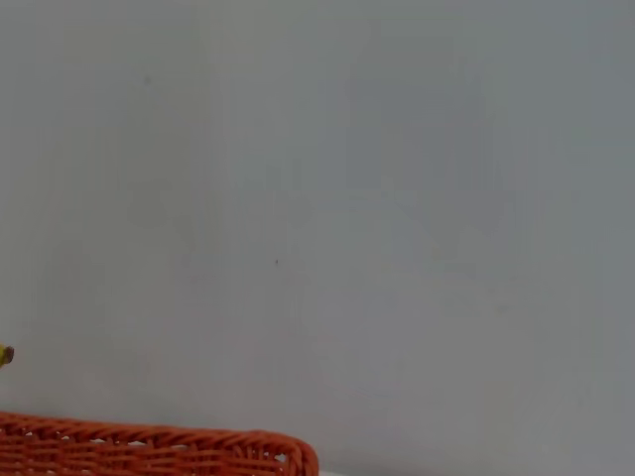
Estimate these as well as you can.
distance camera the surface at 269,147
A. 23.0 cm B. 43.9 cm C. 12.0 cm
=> B.
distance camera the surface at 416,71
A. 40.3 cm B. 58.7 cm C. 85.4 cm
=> A.
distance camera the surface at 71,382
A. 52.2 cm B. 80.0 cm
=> A.
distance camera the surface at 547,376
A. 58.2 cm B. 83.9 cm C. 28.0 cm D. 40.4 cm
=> D.
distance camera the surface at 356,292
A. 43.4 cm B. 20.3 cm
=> A.
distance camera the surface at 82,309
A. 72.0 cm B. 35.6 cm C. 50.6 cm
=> C.
